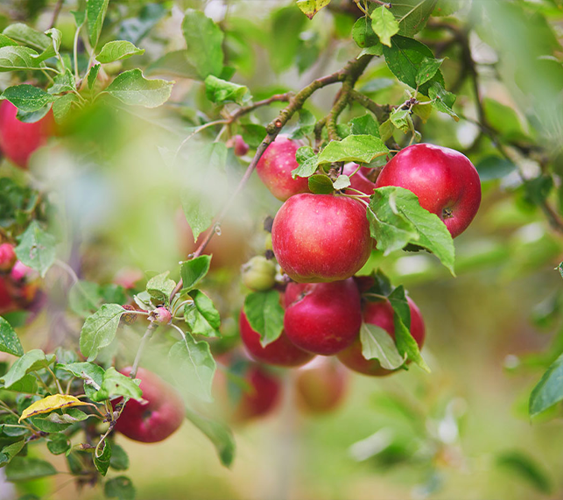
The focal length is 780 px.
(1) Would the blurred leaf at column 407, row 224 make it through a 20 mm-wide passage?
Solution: No
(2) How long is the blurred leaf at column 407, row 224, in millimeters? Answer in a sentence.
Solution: Physically, the blurred leaf at column 407, row 224 is about 67 mm in length.
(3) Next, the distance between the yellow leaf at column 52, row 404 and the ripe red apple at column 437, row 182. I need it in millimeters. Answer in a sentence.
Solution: The yellow leaf at column 52, row 404 and the ripe red apple at column 437, row 182 sit about 322 mm from each other.
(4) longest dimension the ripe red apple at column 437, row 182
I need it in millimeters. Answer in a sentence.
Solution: The physical length of the ripe red apple at column 437, row 182 comes to roughly 72 mm.
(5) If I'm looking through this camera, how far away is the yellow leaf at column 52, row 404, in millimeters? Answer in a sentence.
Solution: The distance from the camera to the yellow leaf at column 52, row 404 is 562 mm.
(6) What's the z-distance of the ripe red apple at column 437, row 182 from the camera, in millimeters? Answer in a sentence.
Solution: The ripe red apple at column 437, row 182 has a depth from the camera of 563 mm.
